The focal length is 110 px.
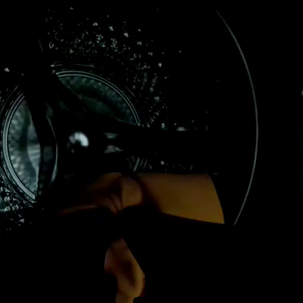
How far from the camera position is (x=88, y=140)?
0.346 m

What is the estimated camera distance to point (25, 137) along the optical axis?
0.630 ft

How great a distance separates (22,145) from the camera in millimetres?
189

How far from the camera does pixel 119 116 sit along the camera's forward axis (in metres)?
0.399

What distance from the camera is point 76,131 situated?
0.317 meters

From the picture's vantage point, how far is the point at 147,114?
40.0 cm

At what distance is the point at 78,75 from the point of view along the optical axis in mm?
277
